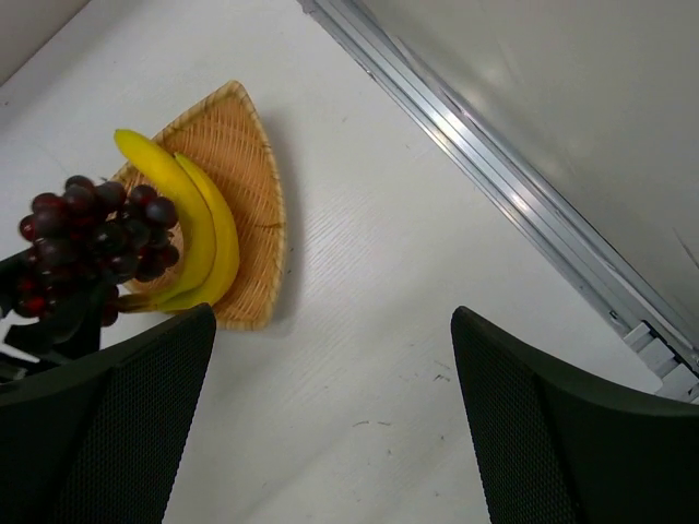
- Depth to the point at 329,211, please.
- 16.5 inches
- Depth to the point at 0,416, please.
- 2.4 inches
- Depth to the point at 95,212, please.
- 11.7 inches
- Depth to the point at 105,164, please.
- 18.2 inches
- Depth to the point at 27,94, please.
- 19.1 inches
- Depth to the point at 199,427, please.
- 16.6 inches
